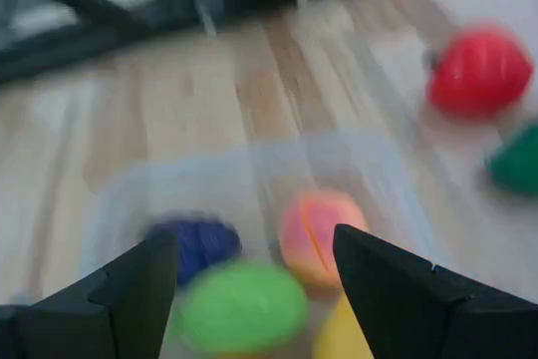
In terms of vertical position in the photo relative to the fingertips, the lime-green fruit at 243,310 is further down.
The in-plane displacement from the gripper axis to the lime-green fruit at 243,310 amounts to 0.2 centimetres left and 5.6 centimetres down.
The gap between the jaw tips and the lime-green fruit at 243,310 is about 6.3 centimetres.
